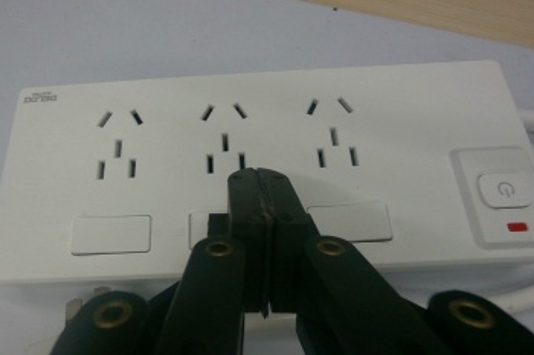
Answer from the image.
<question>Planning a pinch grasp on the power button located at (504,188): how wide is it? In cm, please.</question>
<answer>1.8cm.</answer>
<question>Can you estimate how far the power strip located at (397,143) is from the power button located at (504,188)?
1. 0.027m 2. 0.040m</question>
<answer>2.</answer>
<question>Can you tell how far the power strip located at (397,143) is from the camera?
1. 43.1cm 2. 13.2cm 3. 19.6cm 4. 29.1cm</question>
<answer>2.</answer>
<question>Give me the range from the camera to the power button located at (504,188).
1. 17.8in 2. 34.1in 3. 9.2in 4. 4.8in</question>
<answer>4.</answer>
